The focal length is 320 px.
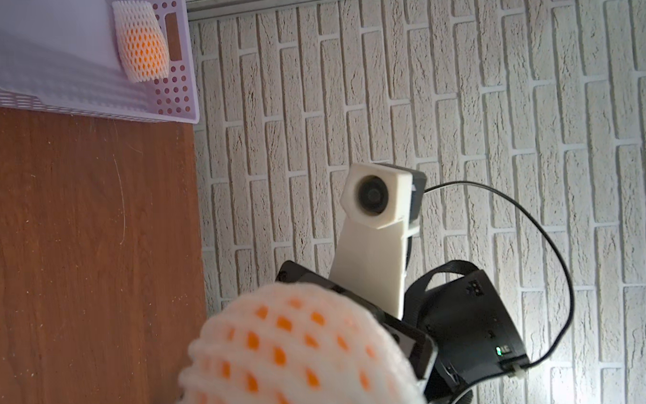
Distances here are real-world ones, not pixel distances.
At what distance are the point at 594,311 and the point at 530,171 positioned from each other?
0.939 feet

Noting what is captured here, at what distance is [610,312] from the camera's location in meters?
0.681

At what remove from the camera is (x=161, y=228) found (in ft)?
1.698

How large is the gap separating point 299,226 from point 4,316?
0.500 m

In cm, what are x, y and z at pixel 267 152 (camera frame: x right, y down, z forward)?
(-12.5, -10.2, 70.1)

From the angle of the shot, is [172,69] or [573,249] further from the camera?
[573,249]

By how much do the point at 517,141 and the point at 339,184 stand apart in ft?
1.187

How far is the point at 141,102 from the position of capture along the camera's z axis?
46.6cm

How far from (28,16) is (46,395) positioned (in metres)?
0.353

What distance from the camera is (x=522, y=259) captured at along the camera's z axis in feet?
2.247

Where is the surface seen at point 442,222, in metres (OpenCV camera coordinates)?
(0.244, 0.038, 0.690)

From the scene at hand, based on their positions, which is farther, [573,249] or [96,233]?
[573,249]

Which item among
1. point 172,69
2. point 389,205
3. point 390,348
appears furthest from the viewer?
point 172,69

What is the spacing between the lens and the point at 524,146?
67.1 cm

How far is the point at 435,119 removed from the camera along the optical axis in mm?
678

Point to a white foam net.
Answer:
(283,360)

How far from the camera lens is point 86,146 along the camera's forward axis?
14.34 inches

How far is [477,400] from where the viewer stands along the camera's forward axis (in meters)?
0.707
